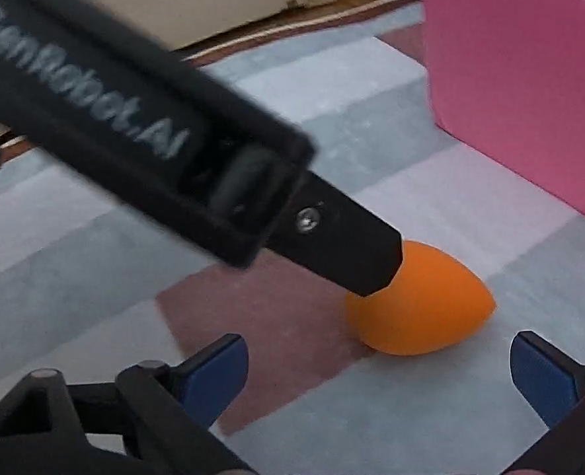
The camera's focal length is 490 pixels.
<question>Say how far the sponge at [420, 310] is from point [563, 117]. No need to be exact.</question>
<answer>10 cm</answer>
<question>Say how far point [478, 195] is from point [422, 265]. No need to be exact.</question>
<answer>8 cm</answer>
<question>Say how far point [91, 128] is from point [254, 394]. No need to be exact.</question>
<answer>12 cm</answer>
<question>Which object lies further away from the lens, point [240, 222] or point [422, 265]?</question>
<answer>point [422, 265]</answer>
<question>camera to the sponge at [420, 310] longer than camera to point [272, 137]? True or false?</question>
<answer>true</answer>
